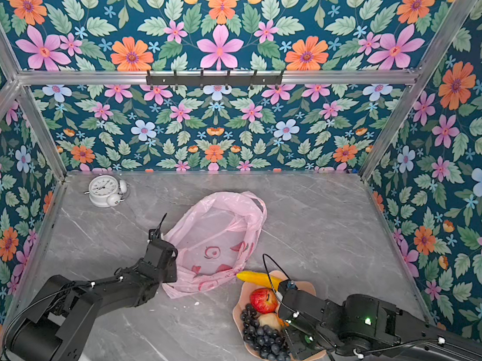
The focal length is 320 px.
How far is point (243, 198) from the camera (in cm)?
99.3
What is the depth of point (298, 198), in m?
1.16
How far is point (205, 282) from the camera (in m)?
0.89
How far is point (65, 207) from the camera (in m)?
1.14
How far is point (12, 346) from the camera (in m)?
0.46
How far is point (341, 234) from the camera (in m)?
1.07
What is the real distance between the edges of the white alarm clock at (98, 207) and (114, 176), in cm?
12.4
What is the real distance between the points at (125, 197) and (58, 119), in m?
0.34
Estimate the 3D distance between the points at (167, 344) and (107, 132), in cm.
72.5
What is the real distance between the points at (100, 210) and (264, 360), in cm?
71.2
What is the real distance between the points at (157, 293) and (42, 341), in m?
0.49
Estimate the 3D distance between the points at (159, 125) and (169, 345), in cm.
70.3
